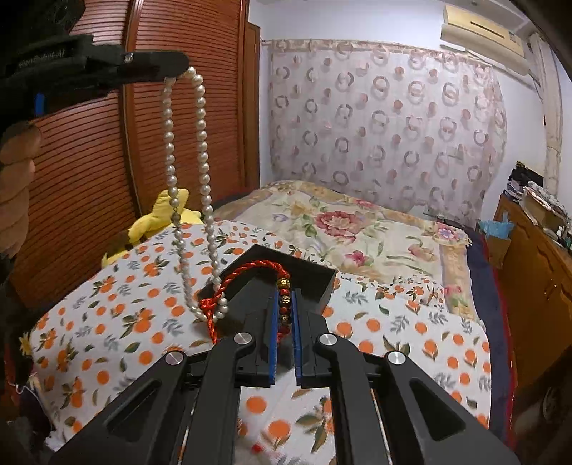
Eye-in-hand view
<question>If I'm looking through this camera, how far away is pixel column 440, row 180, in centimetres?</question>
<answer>152.5 cm.</answer>
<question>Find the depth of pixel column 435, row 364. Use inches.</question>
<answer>It's roughly 8.0 in from the lens.</answer>
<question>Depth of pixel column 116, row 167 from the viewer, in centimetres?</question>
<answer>Depth: 65.1 cm.</answer>
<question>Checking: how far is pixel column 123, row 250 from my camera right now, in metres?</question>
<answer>Depth: 0.529 m.</answer>
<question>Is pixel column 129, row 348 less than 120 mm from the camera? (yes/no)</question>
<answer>no</answer>
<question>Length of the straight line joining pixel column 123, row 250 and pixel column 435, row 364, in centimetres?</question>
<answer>Somewhere around 76.3 cm.</answer>
